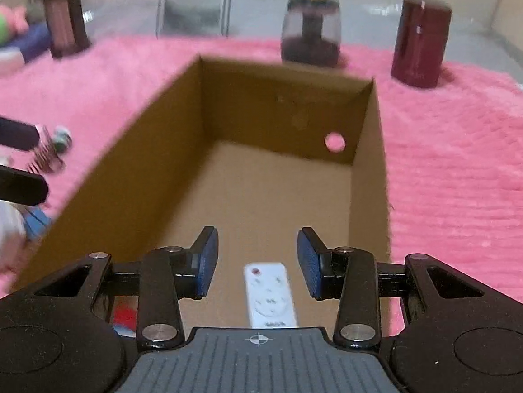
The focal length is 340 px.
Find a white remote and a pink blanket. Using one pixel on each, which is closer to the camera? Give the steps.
White remote: at (270, 298), depth ≈ 29.1 cm
Pink blanket: at (485, 166), depth ≈ 44.3 cm
Comparison: 29.1 < 44.3
Answer: white remote
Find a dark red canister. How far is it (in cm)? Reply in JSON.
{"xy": [420, 46], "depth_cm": 62.6}
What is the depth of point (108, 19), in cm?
112.2
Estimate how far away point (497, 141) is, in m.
0.500
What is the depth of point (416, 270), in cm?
8.1
